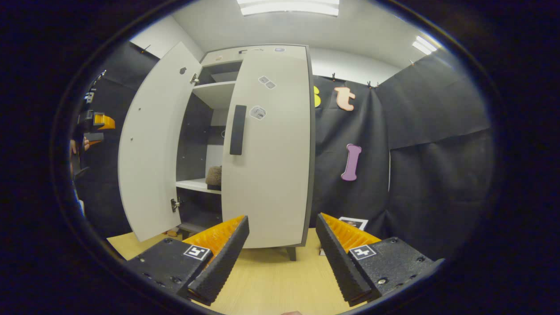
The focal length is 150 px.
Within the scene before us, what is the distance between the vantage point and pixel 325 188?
0.930m

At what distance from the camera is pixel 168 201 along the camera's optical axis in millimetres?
372

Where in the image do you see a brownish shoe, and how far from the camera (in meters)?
[213, 176], 0.399 meters

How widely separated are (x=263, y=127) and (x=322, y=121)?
2.296ft

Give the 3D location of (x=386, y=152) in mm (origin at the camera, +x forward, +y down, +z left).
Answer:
(859, -52, -814)

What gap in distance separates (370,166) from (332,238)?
1005 millimetres

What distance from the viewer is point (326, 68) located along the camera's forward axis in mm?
1090

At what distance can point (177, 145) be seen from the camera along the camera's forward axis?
1.465ft

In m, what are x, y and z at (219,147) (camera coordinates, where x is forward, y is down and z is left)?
(0.698, -0.062, 0.318)

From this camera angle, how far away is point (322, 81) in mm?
1025

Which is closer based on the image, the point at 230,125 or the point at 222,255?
the point at 222,255

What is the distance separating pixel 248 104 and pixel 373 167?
0.950 meters

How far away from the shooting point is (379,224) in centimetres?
79.2

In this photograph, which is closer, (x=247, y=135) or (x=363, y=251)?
(x=363, y=251)

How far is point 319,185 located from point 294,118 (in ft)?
2.193

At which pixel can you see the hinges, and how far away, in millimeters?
(174, 204), 405 millimeters

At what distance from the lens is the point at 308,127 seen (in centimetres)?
42.5

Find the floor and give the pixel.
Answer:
(270, 281)

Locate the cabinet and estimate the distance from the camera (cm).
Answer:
(266, 143), 40.5 cm

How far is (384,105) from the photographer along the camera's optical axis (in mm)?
868
